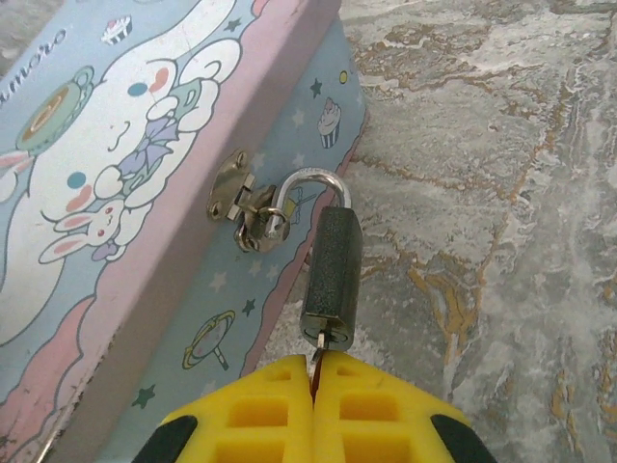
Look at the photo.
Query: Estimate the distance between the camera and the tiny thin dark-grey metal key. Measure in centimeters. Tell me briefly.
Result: Looks like 9.0 centimetres.
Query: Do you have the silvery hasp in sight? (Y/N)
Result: Y
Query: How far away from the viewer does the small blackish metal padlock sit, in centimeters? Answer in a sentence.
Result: The small blackish metal padlock sits about 8.5 centimetres away.
